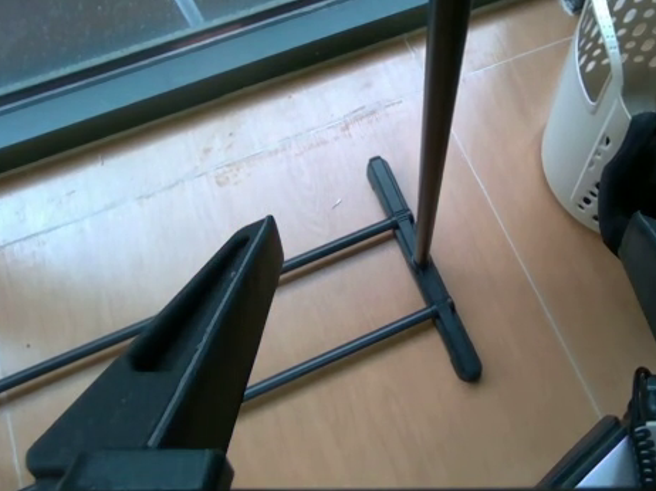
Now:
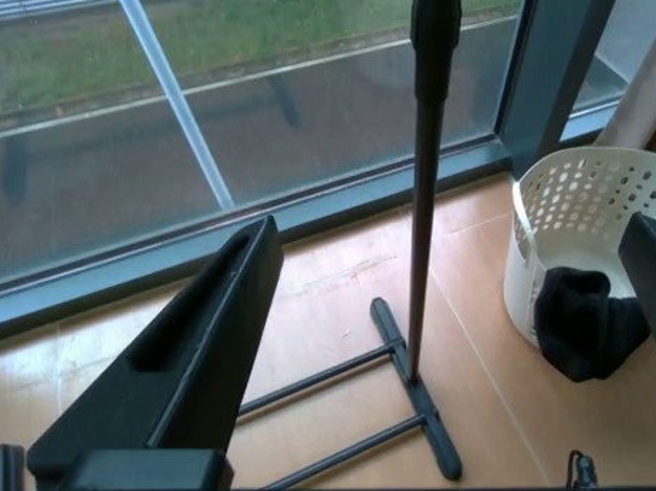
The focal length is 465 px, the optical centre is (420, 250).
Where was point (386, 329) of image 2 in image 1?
[388, 199]
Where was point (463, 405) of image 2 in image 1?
[485, 292]
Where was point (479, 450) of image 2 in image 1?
[503, 348]
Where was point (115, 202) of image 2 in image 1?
[3, 19]
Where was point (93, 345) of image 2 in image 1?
[15, 217]
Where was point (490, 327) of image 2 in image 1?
[521, 193]
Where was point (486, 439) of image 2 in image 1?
[513, 334]
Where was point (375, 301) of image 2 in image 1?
[373, 161]
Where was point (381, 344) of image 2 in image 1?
[381, 217]
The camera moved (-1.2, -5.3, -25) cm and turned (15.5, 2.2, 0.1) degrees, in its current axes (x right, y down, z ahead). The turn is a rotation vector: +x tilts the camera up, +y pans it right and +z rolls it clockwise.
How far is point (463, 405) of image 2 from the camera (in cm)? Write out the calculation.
Match in image 1: (485, 292)
Lens distortion: small
With the camera's turn undone = (485, 292) rotated by (-15.5, -2.2, -0.1) degrees = (471, 425)
Shift in y = 425 - 405 = 20 px
Pixels from centre = 425 - 250 = 175 px
Depth = (focal length × move down - pixels from centre × move ahead) / shift = (465 × (-5.3) - 175 × (-25)) / 20 = (-2464.5 - (-4375)) / 20 = 1910.5 / 20 = 95.5 cm
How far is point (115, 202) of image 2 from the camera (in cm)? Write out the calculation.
Match in image 1: (3, 19)
Lens distortion: small
With the camera's turn undone = (3, 19) rotated by (-15.5, -2.2, -0.1) degrees = (9, 156)
Shift in x = 9 - 115 = -106 px
Pixels from centre = 9 - 420 = -411 px
Depth = (focal length × move right - pixels from centre × move ahead) / shift = (465 × (-1.2) - (-411) × (-25)) / (-106) = (-558 - 10275) / (-106) = -10833 / (-106) = 102.2 cm
